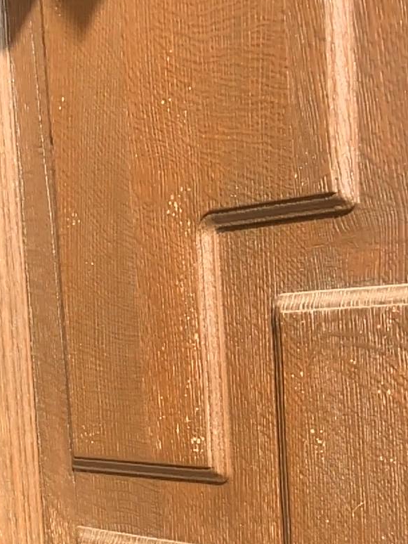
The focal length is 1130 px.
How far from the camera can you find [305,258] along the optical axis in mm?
904

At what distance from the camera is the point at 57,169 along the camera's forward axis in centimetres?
109

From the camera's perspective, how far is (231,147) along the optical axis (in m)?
0.94

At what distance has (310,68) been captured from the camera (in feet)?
2.88

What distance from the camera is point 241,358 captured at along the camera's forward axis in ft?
3.10

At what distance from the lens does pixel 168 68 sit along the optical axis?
3.22 feet

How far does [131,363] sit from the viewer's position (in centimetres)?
102

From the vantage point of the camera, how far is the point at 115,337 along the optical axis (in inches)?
40.8

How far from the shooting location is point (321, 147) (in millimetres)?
877
